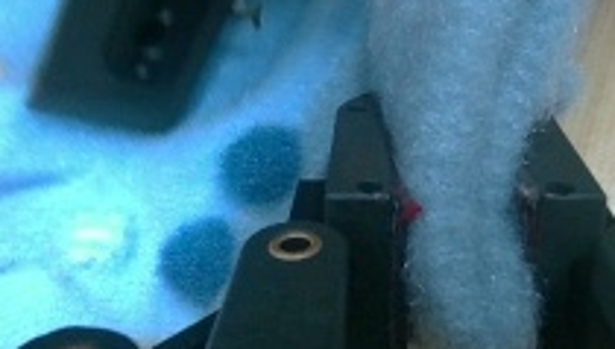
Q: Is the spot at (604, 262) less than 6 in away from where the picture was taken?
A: Yes
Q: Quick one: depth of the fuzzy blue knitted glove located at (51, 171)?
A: ~4.7 in
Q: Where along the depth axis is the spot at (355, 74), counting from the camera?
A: ~4.1 in
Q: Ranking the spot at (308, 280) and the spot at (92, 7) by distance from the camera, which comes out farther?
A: The spot at (92, 7)
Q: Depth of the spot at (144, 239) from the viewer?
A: ~4.0 in
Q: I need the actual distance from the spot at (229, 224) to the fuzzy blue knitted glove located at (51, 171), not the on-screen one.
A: ~1.5 in
